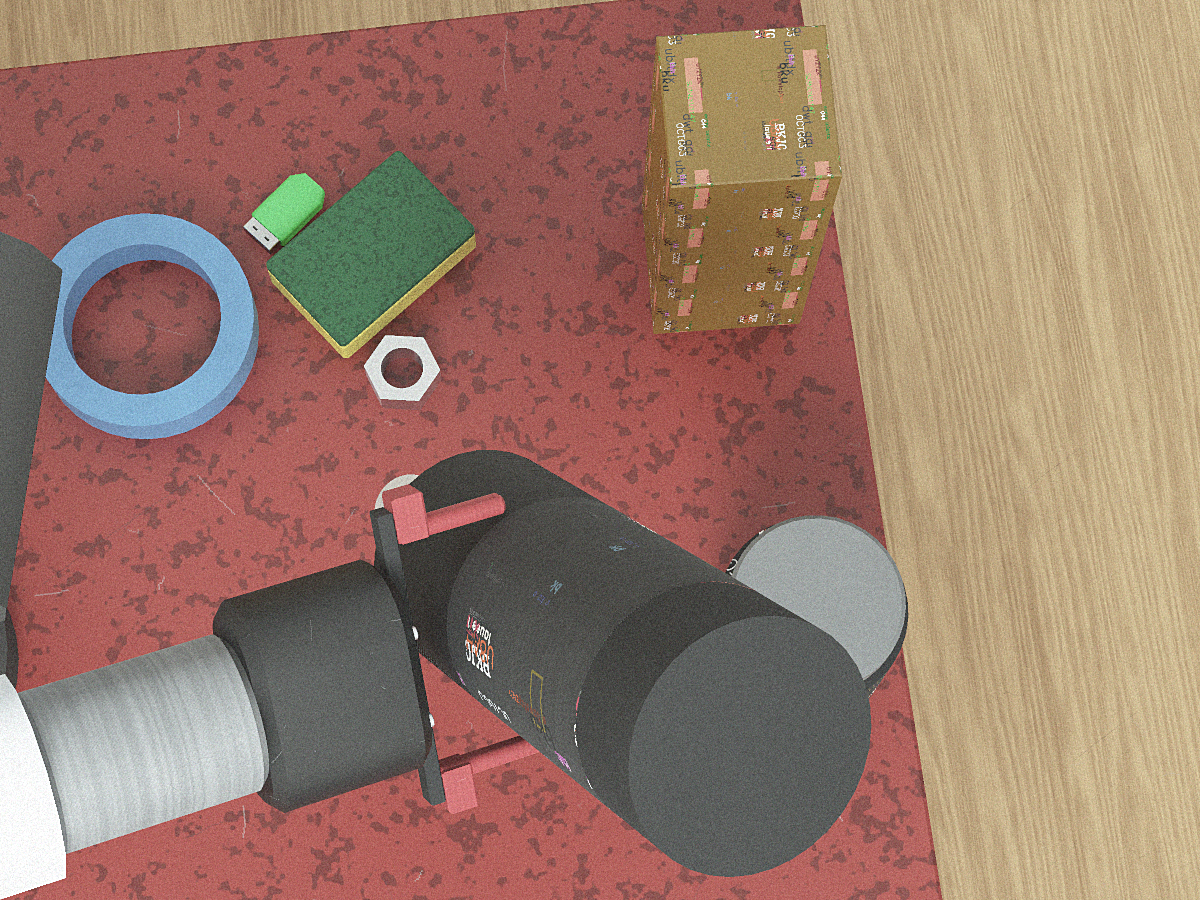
For this image, determine the depth of the nut at (397, 351).
(A) 4.3ft
(B) 7.4ft
(A) 4.3ft
the sponge at (372, 254) further than 10ft from cam
(A) Yes
(B) No
(B) No
i need the depth for the bottle at (638, 667)
(A) 4.9ft
(B) 2.8ft
(B) 2.8ft
Depth reading at the spot at pixel (803, 640)?
(A) 2.8ft
(B) 1.6ft
(A) 2.8ft
Depth estimate for the spot at pixel (702, 244), please.
(A) 3.9ft
(B) 8.1ft
(A) 3.9ft
